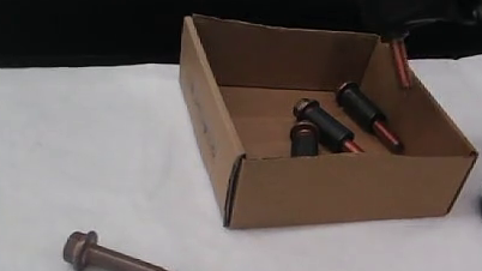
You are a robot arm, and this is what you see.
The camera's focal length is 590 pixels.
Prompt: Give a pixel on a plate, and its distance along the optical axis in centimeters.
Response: Not found.

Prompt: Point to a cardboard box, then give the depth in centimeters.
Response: x=351, y=190, 33.8 centimeters

